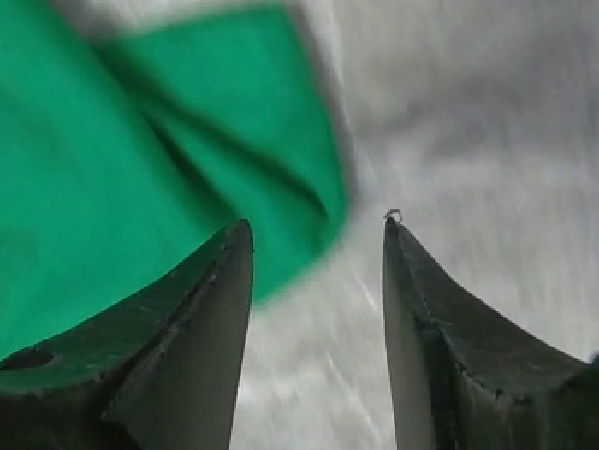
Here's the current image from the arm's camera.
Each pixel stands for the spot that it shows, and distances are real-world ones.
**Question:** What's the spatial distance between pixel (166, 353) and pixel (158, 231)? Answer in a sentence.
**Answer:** The direct distance between pixel (166, 353) and pixel (158, 231) works out to 10.9 cm.

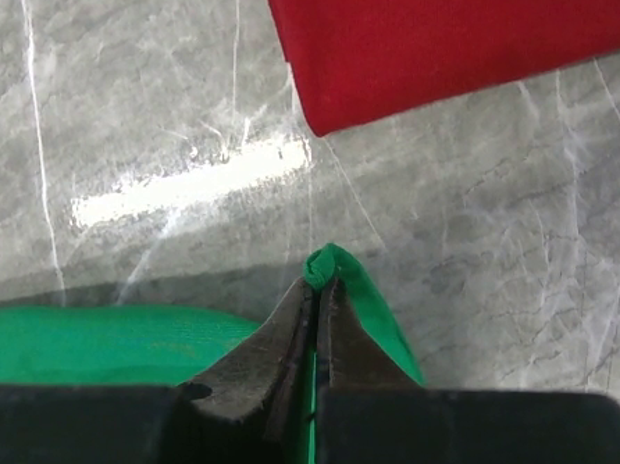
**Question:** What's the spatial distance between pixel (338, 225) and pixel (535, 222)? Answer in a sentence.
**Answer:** The direct distance between pixel (338, 225) and pixel (535, 222) works out to 7.6 cm.

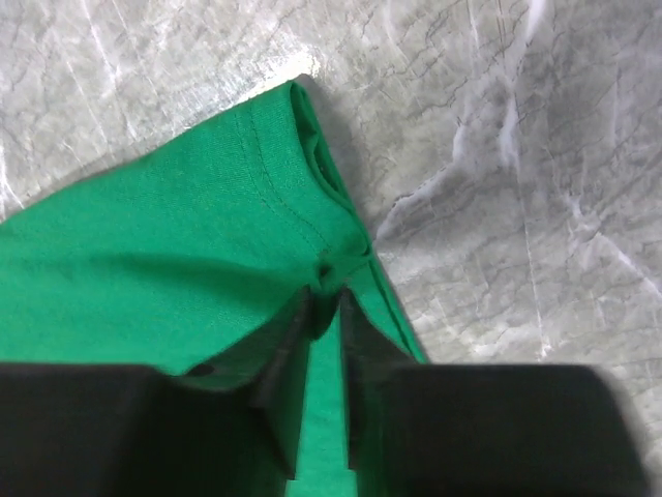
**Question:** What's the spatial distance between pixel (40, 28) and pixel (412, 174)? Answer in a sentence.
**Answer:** The direct distance between pixel (40, 28) and pixel (412, 174) works out to 14.6 cm.

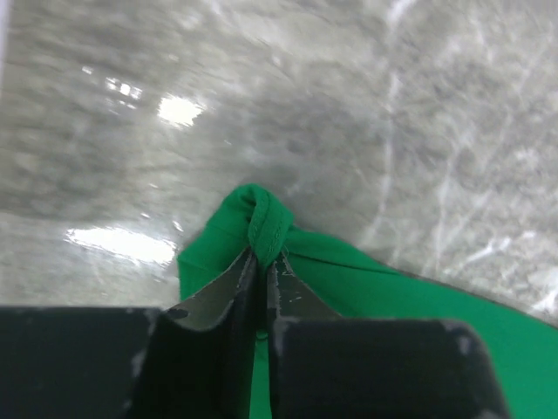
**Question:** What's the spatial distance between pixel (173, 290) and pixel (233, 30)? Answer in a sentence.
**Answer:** The direct distance between pixel (173, 290) and pixel (233, 30) works out to 12.0 cm.

